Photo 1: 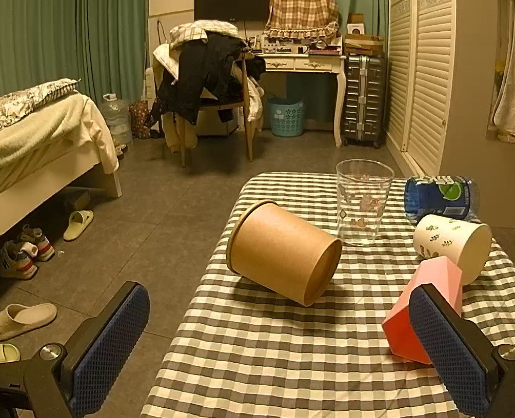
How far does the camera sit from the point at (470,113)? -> I'd estimate 1023 mm.
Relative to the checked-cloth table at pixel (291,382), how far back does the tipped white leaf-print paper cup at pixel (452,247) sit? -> That's about 58 mm.
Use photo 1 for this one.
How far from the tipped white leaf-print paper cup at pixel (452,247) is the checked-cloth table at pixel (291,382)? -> About 207 mm apart.
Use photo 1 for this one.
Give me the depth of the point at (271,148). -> The depth is 2270 mm.
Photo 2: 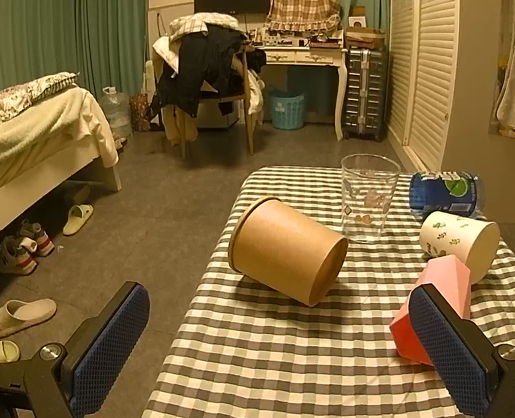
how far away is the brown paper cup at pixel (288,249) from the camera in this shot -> It's about 262 mm away.
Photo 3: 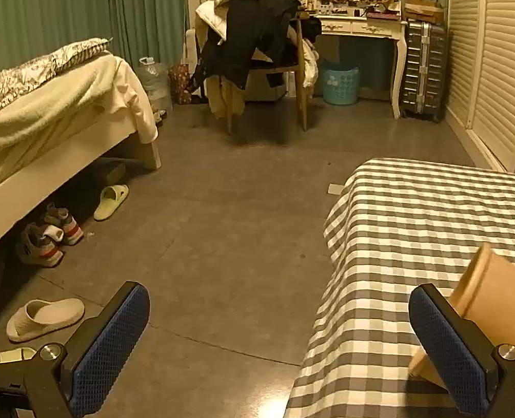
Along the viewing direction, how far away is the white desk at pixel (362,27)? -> I'd estimate 1720 mm.
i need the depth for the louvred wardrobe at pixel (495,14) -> Maybe 1000 mm.
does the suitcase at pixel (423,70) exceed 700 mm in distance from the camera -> Yes
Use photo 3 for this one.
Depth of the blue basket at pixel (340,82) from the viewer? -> Maybe 2120 mm.
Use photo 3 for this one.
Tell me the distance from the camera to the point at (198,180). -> About 1411 mm from the camera.
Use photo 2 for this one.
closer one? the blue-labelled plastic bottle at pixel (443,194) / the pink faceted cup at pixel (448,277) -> Should be the pink faceted cup.
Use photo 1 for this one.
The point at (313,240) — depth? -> It's 272 mm away.
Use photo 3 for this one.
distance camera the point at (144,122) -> 1302 mm or so.
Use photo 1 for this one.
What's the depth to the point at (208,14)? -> Somewhere near 2358 mm.
